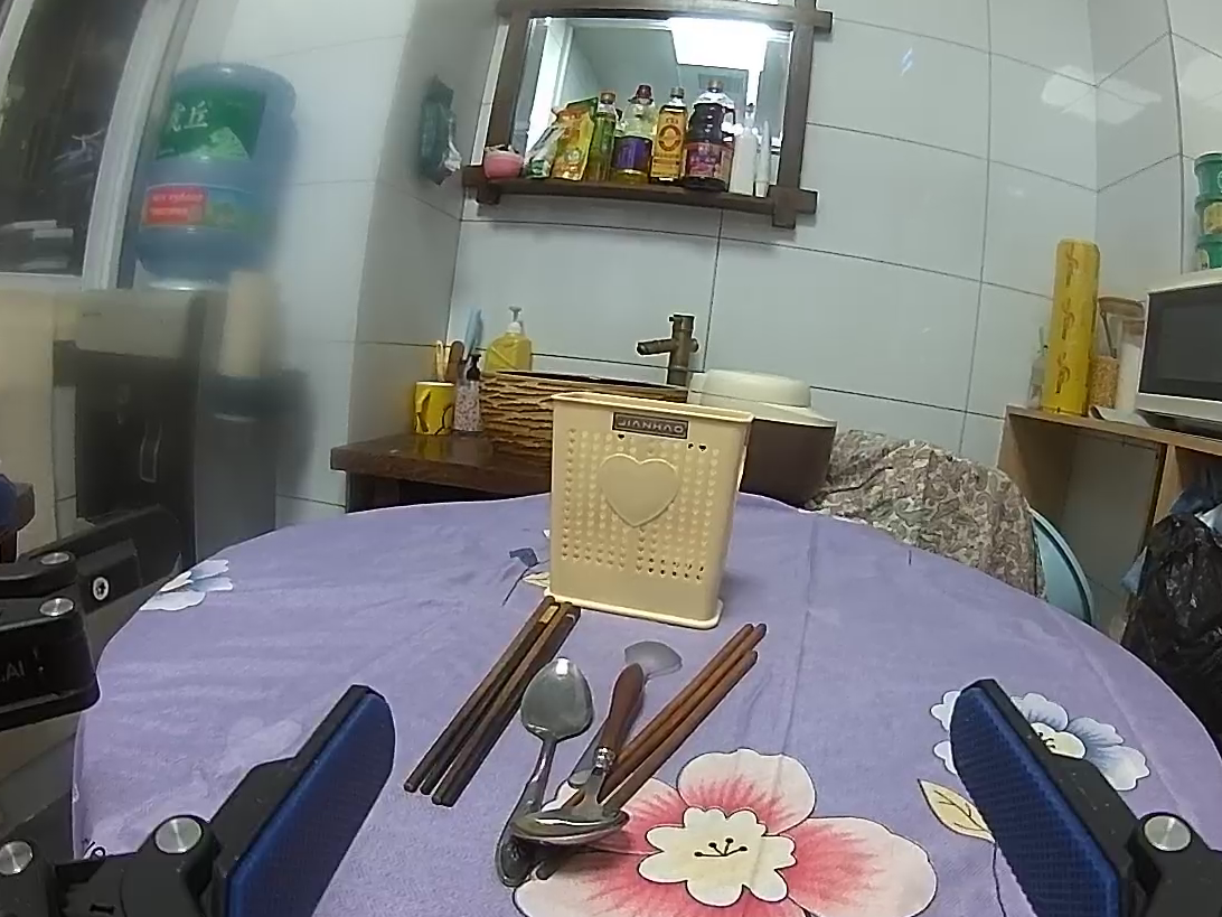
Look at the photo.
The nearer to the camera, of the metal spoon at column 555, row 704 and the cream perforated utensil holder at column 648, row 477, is the metal spoon.
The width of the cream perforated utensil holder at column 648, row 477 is 5.2 in.
